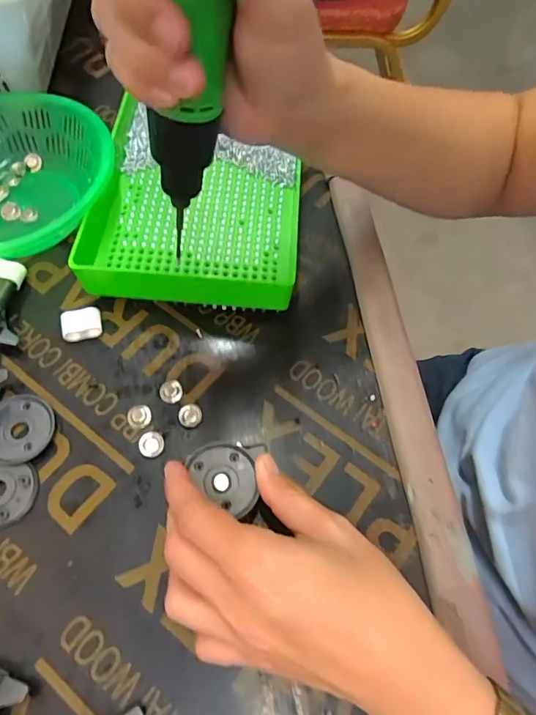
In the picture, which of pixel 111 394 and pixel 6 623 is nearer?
pixel 6 623

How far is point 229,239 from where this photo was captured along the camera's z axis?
364 mm

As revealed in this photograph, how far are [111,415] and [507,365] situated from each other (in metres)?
0.332

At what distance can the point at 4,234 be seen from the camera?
1.209ft

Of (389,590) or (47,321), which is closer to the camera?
(389,590)

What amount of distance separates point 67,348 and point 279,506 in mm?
184

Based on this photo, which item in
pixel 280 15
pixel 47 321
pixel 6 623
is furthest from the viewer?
pixel 47 321

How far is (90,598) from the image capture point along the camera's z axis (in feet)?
0.856

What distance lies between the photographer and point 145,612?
260mm

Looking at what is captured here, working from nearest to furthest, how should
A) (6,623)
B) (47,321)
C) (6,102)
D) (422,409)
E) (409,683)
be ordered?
(409,683) → (6,623) → (422,409) → (47,321) → (6,102)

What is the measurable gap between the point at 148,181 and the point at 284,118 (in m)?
0.198

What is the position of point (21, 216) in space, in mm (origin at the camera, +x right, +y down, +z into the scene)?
(-190, -109, 374)

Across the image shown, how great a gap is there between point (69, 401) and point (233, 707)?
0.642 ft

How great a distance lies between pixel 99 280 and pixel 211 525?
0.613 feet

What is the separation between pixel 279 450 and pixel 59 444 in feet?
0.447

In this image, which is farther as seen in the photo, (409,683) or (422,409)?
(422,409)

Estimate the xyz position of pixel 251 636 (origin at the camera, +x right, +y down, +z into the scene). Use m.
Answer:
(-0.007, 0.120, 0.208)

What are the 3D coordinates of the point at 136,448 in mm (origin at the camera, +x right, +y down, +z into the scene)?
(-81, 56, 298)

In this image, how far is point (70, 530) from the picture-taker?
27.6 cm

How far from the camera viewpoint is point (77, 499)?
0.929ft

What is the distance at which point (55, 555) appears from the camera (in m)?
0.269

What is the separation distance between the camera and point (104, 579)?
0.872 feet

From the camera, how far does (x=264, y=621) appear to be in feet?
0.666
